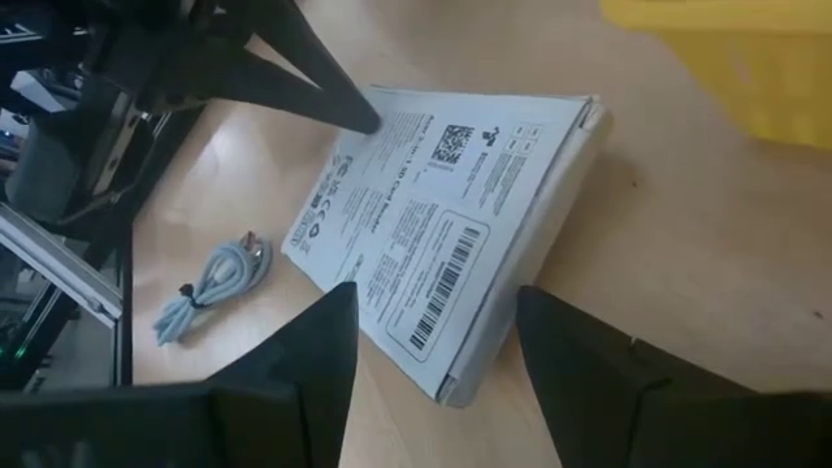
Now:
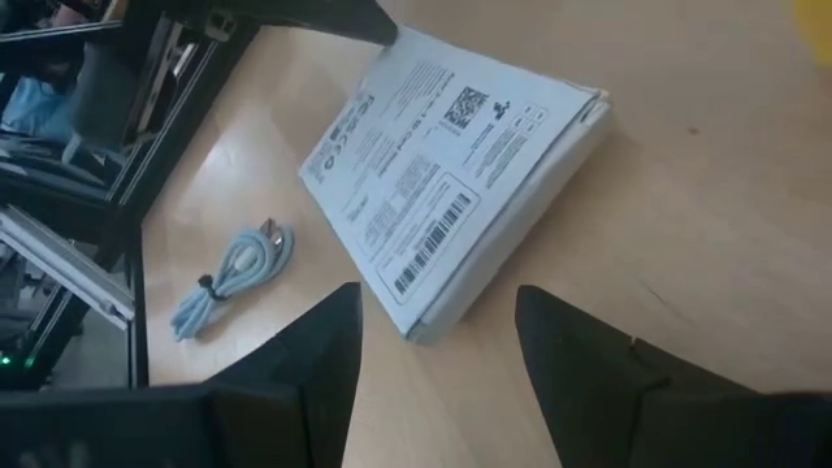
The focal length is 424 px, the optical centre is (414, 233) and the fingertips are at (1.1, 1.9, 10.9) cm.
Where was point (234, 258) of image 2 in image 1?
[215, 269]
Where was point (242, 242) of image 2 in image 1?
[222, 254]
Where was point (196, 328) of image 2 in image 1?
[178, 333]
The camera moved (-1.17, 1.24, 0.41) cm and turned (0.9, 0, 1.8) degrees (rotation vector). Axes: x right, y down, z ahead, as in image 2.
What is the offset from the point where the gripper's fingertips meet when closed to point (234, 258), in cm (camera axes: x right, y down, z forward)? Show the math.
Same point in image 1: (215, 269)
Lens distortion: small
Corrected for the turn = (215, 269) rotated by (-0.9, 0, -1.8) degrees = (216, 282)
Parallax in y = 282 − 258 = 24 px
Pixels from centre = 282 − 233 = 49 px
Depth = (focal length × move down − pixels from centre × move ahead) / parallax = (424 × 1.24 − 49 × 0.41) / 24 = (525.76 − 20.09) / 24 = 505.67 / 24 = 21.1 cm
Right of the camera = (x − centre x) × depth / focal length = (234 − 414) × 21.1 / 424 = -9.0 cm
Down from the camera = (y − centre y) × depth / focal length = (258 − 233) × 21.1 / 424 = 1.2 cm
Offset = (right, down, depth) − fingertips = (-9.0, 1.2, 21.1) − (1.1, 1.9, 10.9) = (-10.1, -0.7, 10.2) cm
Would the fingertips close on that exact spot? no
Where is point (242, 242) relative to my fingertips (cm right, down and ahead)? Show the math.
Same point in image 1: (222, 254)
Lens distortion: small
Corrected for the turn = (222, 254) rotated by (-0.9, 0, -1.8) degrees = (223, 267)
Parallax in y = 267 − 242 = 25 px
Pixels from centre = 267 − 233 = 34 px
Depth = (focal length × move down − pixels from centre × move ahead) / parallax = (424 × 1.24 − 34 × 0.41) / 25 = (525.76 − 13.94) / 25 = 511.82 / 25 = 20.5 cm
Right of the camera = (x − centre x) × depth / focal length = (242 − 414) × 20.5 / 424 = -8.3 cm
Down from the camera = (y − centre y) × depth / focal length = (242 − 233) × 20.5 / 424 = 0.4 cm
Offset = (right, down, depth) − fingertips = (-8.3, 0.4, 20.5) − (1.1, 1.9, 10.9) = (-9.4, -1.5, 9.6) cm
Would the fingertips close on that exact spot? no
